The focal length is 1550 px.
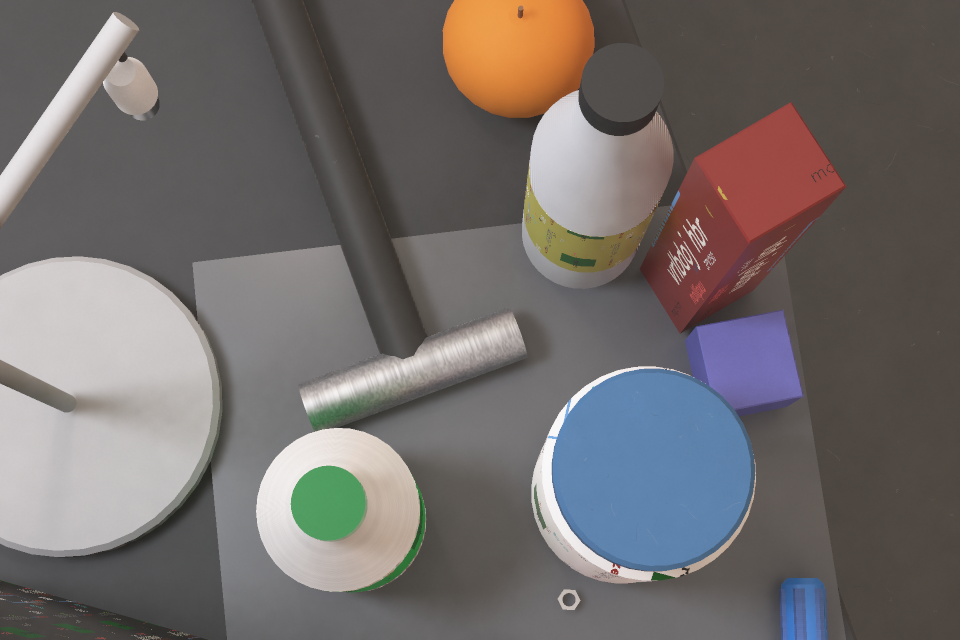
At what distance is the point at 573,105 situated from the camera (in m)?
0.620

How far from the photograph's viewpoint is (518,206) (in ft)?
2.598

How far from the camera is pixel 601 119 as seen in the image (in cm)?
56.2

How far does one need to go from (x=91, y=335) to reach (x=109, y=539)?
0.100m

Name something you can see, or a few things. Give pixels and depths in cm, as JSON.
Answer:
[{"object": "plug", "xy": [133, 89], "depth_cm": 53.4}, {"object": "box", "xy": [739, 216], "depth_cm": 58.2}]

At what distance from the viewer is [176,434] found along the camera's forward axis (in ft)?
2.480

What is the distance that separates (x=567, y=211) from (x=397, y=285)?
14.0cm

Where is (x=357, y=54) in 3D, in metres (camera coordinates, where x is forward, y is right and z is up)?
(0.806, -0.064, 0.138)

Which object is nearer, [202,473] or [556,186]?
[556,186]

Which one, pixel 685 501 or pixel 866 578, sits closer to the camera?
pixel 685 501

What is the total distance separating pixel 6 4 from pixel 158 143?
0.365ft

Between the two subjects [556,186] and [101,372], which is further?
[101,372]

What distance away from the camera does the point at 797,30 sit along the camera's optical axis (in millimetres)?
1727

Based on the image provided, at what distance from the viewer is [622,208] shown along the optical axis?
63.9cm

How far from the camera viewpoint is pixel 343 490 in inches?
24.56

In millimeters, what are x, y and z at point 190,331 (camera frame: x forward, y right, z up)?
(765, -143, -6)

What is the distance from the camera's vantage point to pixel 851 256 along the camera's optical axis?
1.682 meters

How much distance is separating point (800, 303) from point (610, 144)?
112.6 centimetres
